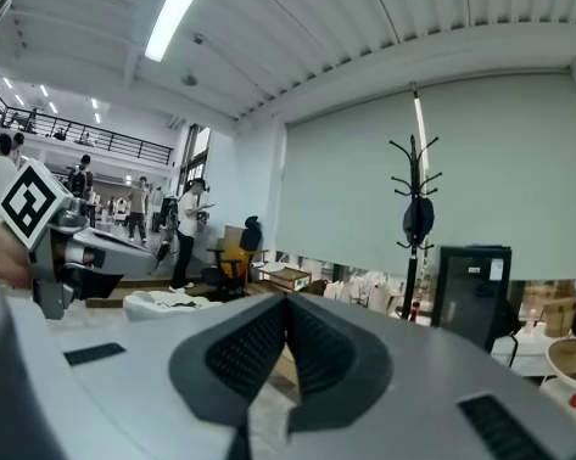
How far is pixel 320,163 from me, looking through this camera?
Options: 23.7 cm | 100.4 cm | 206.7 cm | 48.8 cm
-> 206.7 cm
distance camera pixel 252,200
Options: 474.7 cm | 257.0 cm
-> 257.0 cm
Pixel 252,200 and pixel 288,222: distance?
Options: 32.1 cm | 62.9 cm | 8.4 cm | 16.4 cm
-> 62.9 cm
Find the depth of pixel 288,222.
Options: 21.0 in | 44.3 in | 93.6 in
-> 93.6 in
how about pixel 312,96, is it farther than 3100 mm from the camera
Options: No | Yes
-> No
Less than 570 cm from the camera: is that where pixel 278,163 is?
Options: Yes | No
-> Yes
